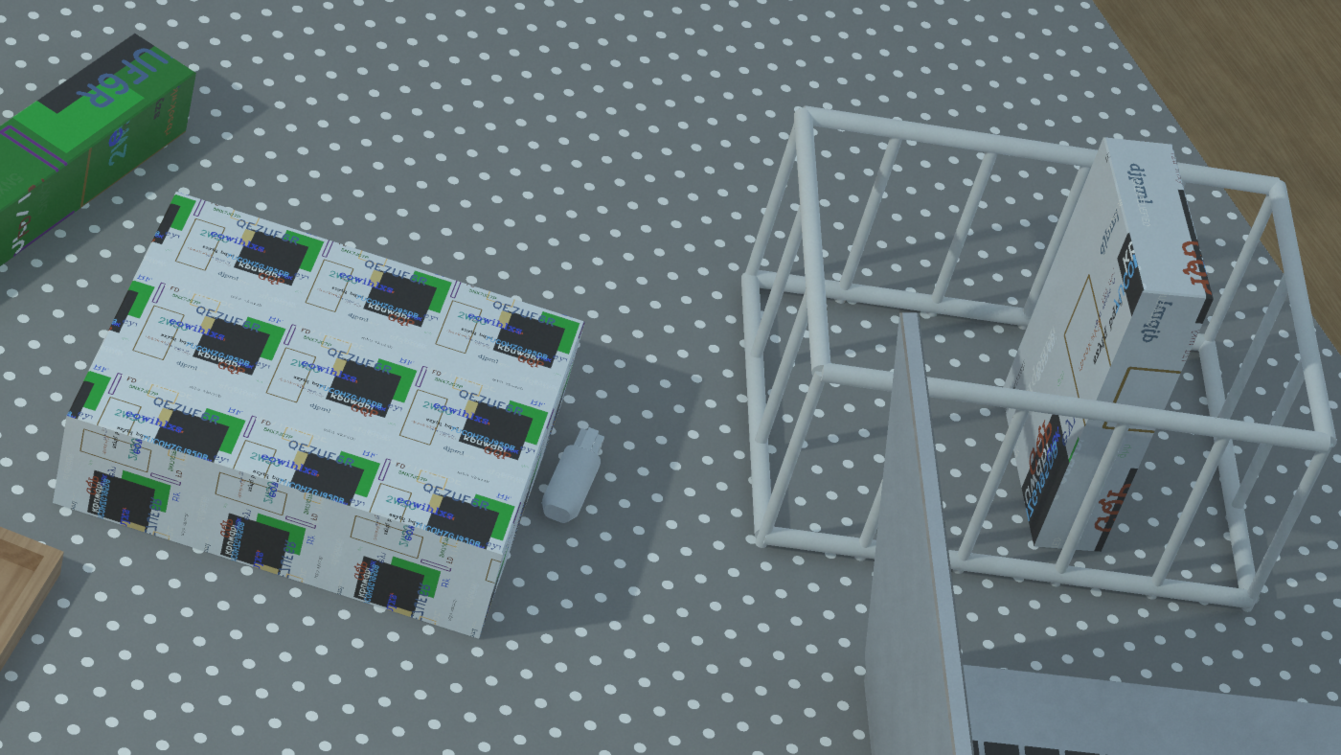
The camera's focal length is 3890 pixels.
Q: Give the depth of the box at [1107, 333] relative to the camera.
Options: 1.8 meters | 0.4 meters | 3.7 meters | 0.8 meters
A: 1.8 meters
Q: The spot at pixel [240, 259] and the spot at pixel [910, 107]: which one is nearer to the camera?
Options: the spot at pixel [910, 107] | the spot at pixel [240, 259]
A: the spot at pixel [240, 259]
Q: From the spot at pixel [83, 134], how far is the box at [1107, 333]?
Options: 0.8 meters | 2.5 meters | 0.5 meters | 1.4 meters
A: 0.5 meters
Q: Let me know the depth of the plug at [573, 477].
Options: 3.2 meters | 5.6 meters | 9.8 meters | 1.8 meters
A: 1.8 meters
